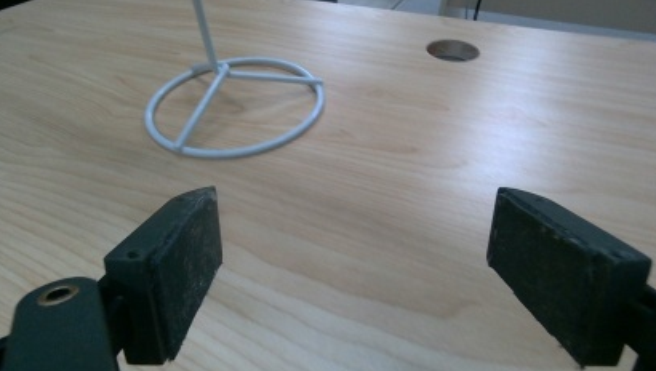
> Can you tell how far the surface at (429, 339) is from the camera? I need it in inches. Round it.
About 6 in
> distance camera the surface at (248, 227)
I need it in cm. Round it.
About 19 cm
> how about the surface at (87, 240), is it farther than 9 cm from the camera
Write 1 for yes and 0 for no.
1
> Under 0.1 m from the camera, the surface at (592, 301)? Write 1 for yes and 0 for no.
1
